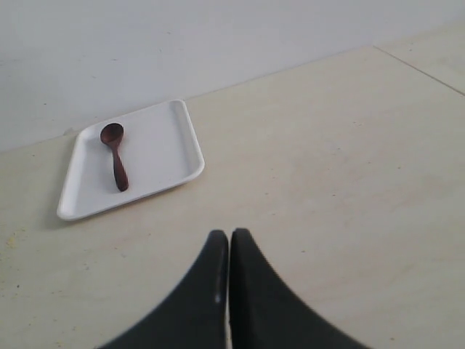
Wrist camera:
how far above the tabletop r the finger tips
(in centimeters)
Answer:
18.0 cm
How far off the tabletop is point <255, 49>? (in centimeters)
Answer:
5.6 cm
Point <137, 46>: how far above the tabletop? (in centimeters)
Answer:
11.8 cm
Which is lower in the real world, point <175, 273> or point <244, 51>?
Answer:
Point <175, 273>
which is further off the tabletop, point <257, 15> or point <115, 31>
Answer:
Point <115, 31>
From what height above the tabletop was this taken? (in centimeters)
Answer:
27.2 cm
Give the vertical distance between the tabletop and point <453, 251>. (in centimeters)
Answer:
0.0 cm
